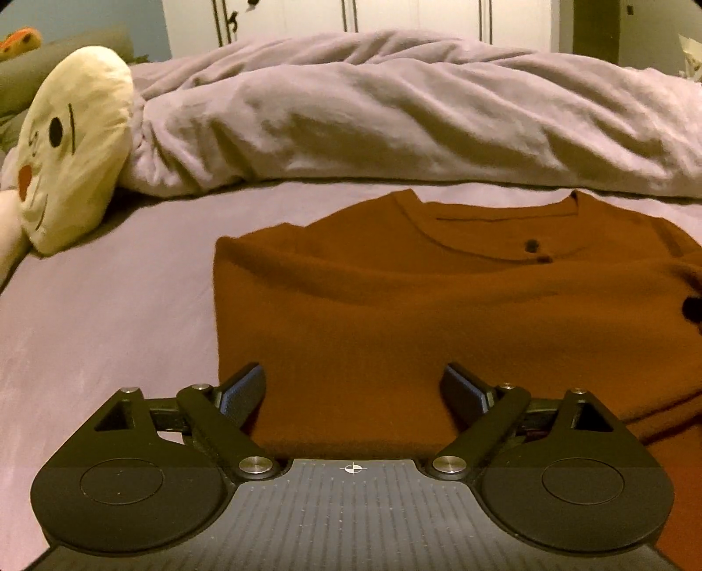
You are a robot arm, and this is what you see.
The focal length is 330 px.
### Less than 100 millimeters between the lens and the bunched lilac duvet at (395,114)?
No.

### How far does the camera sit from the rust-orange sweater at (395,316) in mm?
About 181 millimeters.

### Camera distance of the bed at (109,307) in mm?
About 230 millimeters.

